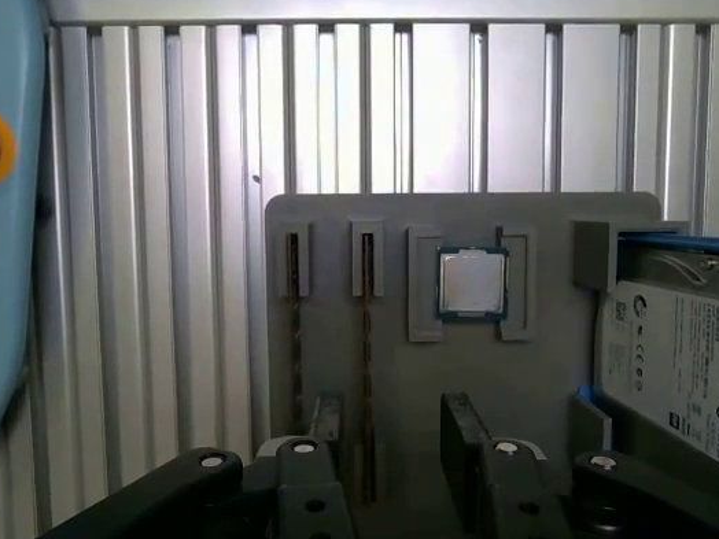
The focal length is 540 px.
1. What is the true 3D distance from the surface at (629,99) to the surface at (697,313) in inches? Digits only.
5.3
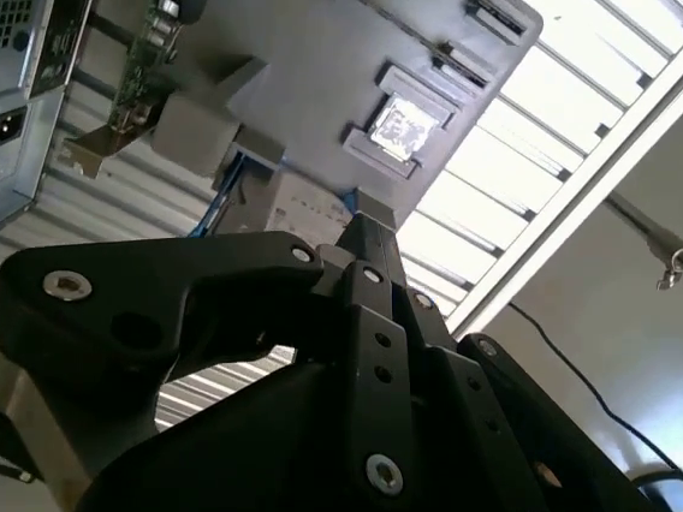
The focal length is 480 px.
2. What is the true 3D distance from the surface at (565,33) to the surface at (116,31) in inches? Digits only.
11.6
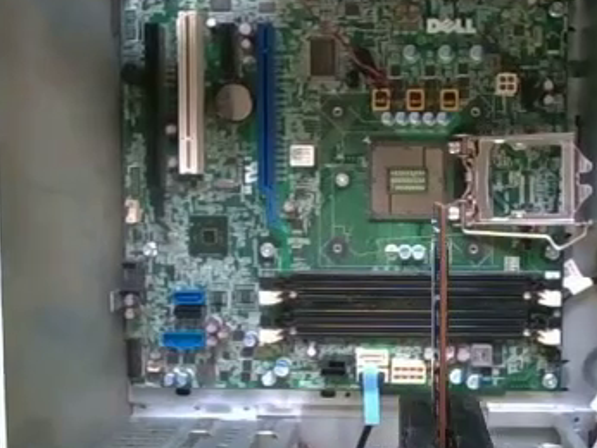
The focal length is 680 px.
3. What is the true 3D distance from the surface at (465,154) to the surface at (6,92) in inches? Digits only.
8.6
